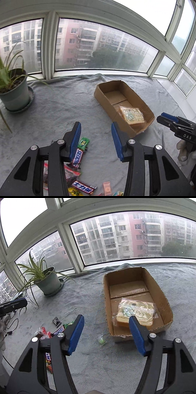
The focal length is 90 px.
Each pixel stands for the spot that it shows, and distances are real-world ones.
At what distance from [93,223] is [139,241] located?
0.263 m

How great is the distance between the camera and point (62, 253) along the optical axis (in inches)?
20.77

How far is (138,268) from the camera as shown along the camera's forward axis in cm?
34.9

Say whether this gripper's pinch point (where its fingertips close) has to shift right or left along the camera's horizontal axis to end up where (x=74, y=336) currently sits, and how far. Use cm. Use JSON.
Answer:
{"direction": "left", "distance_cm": 3.5}

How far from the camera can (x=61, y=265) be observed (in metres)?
0.594

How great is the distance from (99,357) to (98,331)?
0.088 metres

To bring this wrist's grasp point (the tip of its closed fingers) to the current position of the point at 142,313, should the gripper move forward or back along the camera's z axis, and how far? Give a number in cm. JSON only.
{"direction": "forward", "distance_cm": 9.7}

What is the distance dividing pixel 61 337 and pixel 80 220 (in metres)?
0.516

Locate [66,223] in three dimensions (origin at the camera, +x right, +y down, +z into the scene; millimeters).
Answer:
(-173, -368, 347)

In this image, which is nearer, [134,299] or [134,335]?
[134,335]

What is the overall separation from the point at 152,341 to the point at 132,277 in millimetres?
351

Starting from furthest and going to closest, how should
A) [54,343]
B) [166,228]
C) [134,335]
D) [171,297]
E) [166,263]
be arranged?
[166,263], [166,228], [171,297], [134,335], [54,343]

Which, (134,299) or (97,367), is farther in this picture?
(134,299)

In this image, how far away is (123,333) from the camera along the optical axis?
24.6 centimetres

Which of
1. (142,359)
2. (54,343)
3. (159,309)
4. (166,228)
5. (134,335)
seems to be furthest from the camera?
(166,228)

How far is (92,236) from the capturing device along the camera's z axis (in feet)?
1.416

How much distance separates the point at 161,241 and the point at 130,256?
214 mm

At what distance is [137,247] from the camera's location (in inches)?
16.97

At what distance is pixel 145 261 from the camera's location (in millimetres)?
450

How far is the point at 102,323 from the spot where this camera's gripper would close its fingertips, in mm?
174

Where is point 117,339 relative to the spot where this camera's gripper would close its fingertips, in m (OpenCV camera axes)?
(0.036, 0.077, 0.082)

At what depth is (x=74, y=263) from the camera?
1.654 feet

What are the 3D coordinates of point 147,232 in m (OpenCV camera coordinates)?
(0.251, -0.338, 0.351)

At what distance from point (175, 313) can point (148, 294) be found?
12.6 centimetres

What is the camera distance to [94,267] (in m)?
0.544

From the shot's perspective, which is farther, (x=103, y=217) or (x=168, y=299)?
(x=103, y=217)

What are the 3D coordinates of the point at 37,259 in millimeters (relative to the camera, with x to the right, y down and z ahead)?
(-475, -278, 567)
